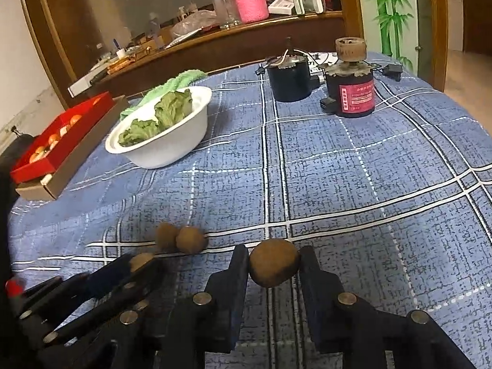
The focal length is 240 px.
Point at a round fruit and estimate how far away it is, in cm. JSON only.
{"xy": [274, 261], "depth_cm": 10.7}
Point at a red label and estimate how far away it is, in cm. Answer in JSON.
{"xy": [358, 97], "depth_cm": 24.4}
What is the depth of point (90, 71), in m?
0.747
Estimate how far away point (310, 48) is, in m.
0.564
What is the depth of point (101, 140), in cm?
41.2
